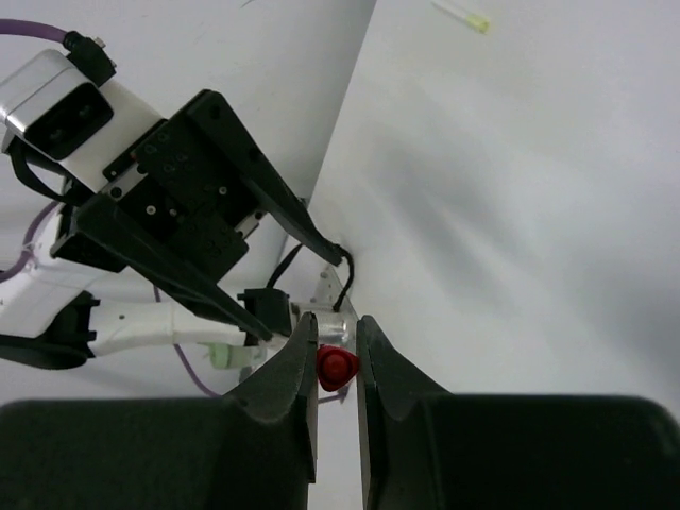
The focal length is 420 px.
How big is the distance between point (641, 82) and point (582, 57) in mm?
60

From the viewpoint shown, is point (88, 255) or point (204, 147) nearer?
point (204, 147)

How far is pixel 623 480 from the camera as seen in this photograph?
0.03 m

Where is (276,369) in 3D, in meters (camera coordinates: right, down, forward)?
(-0.016, 0.024, 0.093)

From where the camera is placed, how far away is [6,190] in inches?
28.96

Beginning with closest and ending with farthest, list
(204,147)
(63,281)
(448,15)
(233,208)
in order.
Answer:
(204,147) < (233,208) < (63,281) < (448,15)

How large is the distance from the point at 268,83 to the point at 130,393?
0.92m

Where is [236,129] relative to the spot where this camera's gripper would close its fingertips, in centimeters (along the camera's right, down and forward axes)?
(-6.3, -9.9, 9.7)

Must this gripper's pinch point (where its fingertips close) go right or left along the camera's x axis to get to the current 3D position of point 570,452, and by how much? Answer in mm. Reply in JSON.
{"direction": "right", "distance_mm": 20}

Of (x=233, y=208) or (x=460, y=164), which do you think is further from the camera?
(x=460, y=164)

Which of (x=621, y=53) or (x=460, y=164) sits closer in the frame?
(x=621, y=53)

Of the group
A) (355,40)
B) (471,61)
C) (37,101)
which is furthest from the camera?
(355,40)

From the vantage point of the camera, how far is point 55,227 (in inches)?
14.34

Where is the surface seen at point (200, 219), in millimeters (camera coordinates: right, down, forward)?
(-94, -26, 267)

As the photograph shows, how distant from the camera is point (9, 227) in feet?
2.54

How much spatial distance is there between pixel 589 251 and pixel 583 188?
52mm

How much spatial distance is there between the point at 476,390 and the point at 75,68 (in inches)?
16.10

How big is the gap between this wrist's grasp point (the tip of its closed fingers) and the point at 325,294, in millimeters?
573

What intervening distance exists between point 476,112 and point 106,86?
0.36 metres

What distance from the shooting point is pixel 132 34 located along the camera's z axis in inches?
26.01

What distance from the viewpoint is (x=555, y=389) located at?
344 millimetres

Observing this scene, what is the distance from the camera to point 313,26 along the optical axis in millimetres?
732

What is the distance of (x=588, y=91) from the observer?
1.111ft

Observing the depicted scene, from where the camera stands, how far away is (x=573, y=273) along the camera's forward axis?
0.34 metres

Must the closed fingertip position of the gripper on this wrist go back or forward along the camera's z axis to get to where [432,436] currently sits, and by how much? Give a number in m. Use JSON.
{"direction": "back", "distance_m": 0.110}

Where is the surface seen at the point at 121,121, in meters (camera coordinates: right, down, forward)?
(-0.128, -0.078, 0.235)

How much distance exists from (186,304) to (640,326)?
0.31m
